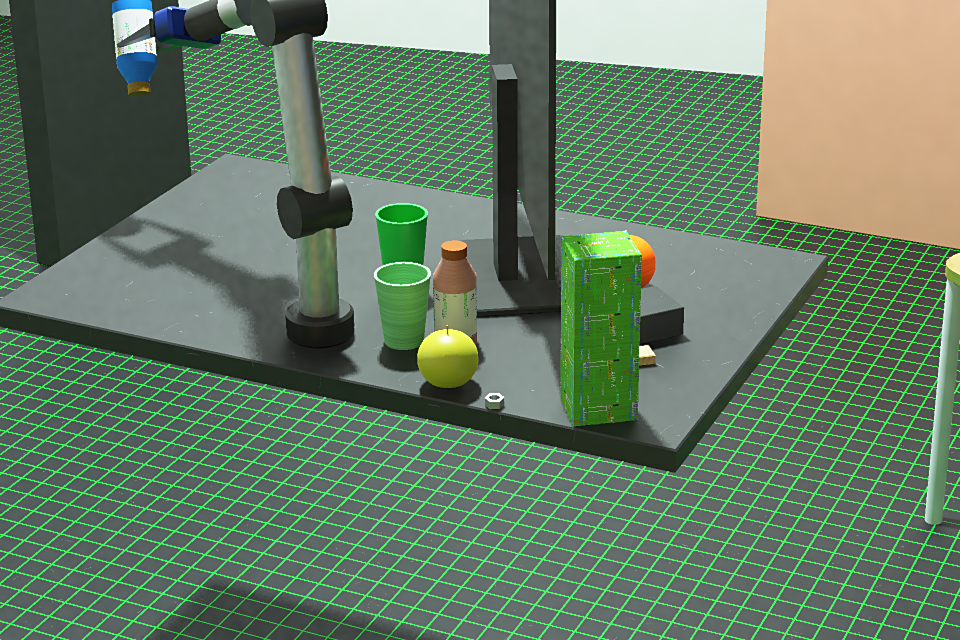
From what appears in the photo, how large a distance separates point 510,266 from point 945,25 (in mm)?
1855

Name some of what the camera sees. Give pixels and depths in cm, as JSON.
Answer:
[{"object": "box", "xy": [600, 327], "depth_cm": 237.0}, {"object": "nut", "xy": [494, 401], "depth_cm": 245.3}]

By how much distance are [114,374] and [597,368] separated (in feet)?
5.909

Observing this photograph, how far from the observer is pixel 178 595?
10.915ft

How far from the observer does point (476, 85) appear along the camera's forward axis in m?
5.409

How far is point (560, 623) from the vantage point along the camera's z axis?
10.654ft

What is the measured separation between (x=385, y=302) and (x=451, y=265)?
3.59 inches

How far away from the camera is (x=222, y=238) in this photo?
114.31 inches

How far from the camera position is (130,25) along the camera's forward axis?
2887 mm

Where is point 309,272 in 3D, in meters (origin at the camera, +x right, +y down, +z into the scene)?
(-0.203, -0.057, 2.575)

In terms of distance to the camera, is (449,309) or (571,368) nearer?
(571,368)

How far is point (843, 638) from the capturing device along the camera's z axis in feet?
10.512

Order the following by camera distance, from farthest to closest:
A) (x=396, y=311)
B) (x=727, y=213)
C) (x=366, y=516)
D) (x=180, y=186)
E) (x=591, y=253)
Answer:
(x=727, y=213) → (x=366, y=516) → (x=180, y=186) → (x=396, y=311) → (x=591, y=253)

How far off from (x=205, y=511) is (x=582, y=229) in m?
0.971

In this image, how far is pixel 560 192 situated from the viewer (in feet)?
15.659

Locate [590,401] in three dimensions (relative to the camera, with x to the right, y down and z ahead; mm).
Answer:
(123, 91, 2408)

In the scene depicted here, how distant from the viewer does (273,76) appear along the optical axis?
5486 millimetres
